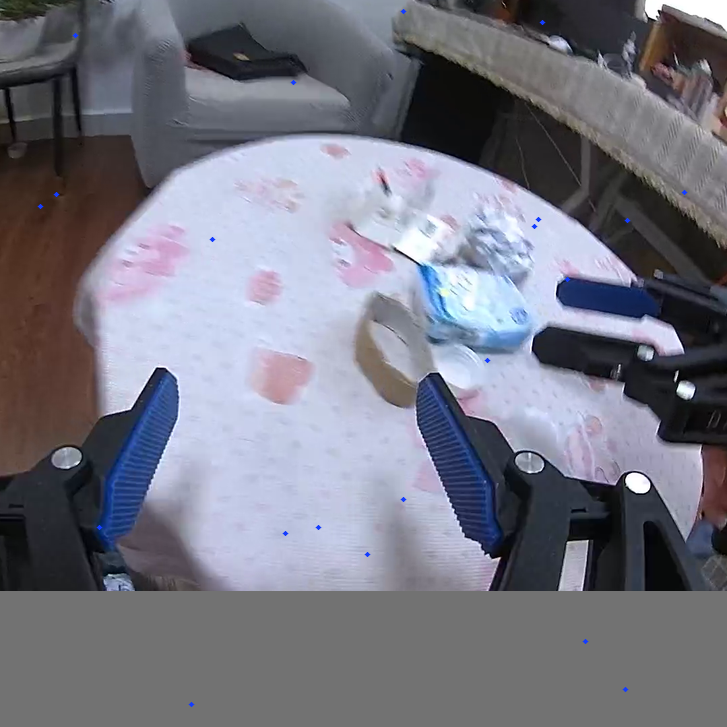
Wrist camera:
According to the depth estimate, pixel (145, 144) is 916 mm from the camera.
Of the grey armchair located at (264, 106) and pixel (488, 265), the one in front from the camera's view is pixel (488, 265).
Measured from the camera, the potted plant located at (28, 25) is 708 mm away.
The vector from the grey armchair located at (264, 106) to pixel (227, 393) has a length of 969 mm.
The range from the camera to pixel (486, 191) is 437 mm.
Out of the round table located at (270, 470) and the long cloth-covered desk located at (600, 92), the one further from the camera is the long cloth-covered desk.
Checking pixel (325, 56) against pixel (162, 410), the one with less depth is pixel (162, 410).
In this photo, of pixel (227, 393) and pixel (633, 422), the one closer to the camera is pixel (227, 393).
